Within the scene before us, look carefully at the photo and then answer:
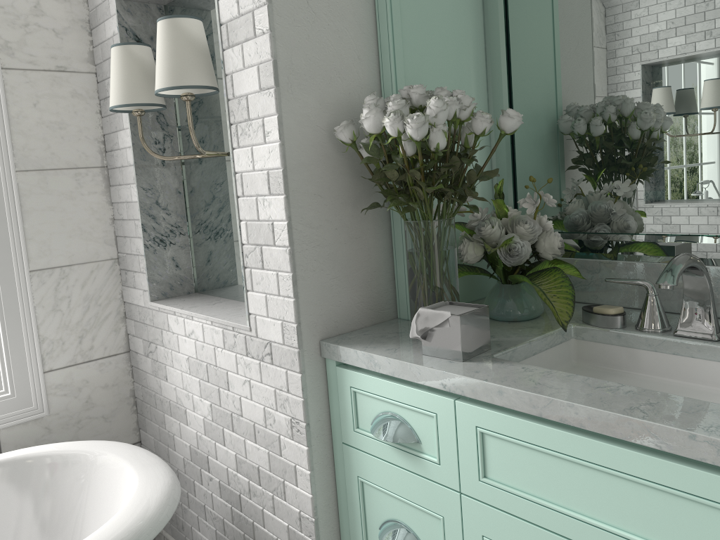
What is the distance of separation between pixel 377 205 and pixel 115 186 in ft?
4.20

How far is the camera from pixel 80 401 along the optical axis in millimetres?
2426

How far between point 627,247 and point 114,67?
167 centimetres

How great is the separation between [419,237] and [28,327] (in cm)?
159

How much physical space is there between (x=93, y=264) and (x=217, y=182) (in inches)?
26.3

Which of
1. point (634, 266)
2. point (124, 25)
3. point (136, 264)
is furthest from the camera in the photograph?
point (136, 264)

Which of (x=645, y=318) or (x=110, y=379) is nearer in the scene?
(x=645, y=318)

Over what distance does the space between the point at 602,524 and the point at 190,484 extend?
62.9 inches

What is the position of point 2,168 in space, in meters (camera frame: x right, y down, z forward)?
(-1.27, -0.27, 2.22)

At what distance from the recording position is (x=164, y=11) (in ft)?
7.57

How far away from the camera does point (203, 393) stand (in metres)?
2.08

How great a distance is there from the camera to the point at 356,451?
1.62 m

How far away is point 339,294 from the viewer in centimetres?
171

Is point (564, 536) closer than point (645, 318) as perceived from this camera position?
Yes

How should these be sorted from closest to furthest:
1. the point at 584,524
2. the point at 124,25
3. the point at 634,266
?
the point at 584,524, the point at 634,266, the point at 124,25

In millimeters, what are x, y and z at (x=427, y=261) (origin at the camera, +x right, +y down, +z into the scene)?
(169, 45, 1552)

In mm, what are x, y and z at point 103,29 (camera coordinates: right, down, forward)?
(-955, -798, 2316)

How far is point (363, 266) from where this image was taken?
69.3 inches

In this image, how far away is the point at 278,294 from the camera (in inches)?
65.2

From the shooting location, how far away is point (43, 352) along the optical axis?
233 cm

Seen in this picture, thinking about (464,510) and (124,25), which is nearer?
(464,510)

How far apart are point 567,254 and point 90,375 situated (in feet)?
6.05

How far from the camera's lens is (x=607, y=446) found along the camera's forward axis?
108 centimetres
